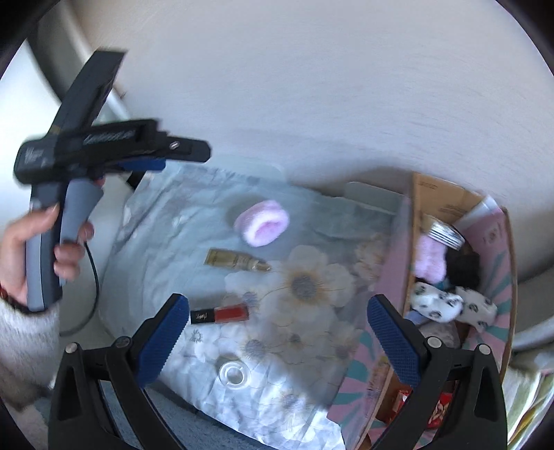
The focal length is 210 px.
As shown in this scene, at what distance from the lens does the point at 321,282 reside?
12.84 inches

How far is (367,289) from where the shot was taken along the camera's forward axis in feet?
0.994

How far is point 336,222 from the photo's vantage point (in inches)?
14.25

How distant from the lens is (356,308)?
0.299 meters

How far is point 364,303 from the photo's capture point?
29.9cm

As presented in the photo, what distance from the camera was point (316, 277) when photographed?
33.1 centimetres
